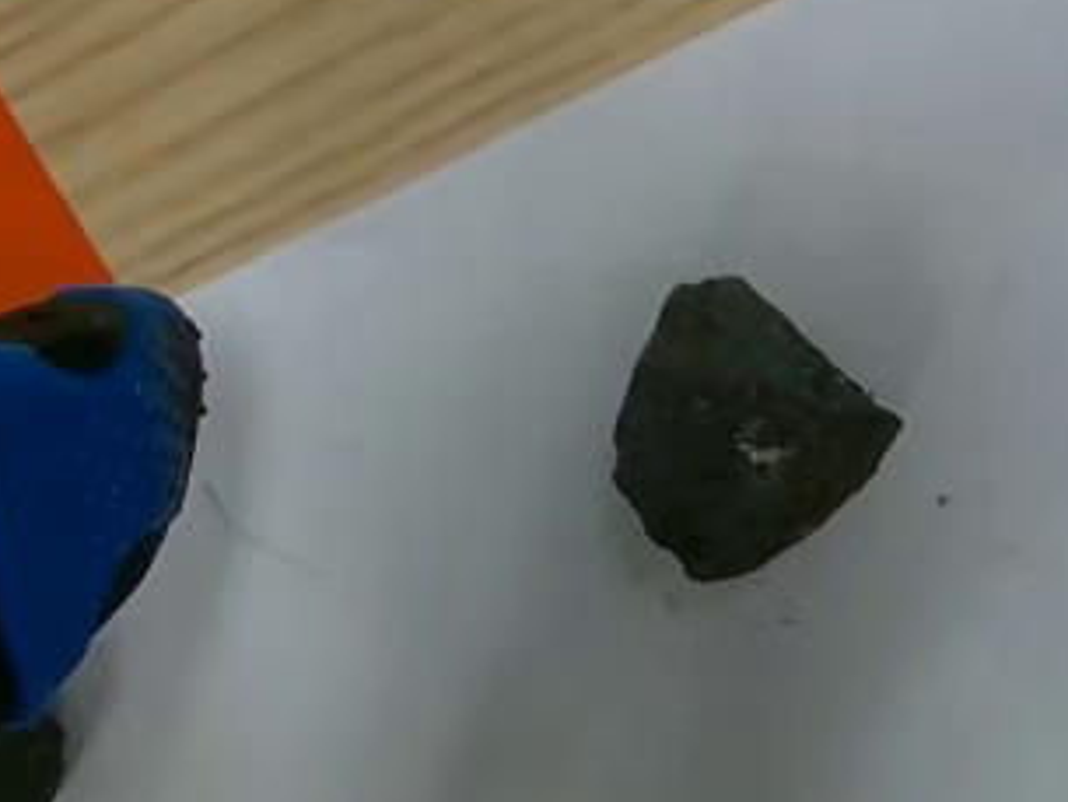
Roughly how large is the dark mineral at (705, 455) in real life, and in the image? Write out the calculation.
Physical size ≈ 2.2 cm
Endpoints: (643, 525), (810, 341)
Size in pixels = √((810 - 643)² + (525 - 341)²) = 248 px
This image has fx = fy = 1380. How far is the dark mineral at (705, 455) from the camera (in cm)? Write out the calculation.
Distance = focal length × physical size / size in pixels = 1380 × 2.2 / 248 = 12.2 cm
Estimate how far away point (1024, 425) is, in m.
0.135
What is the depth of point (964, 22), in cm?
12.4
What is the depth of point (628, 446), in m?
0.120
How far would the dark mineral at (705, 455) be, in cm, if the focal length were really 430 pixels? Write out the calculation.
Distance = focal length × physical size / size in pixels = 430 × 2.2 / 248 = 3.8 cm
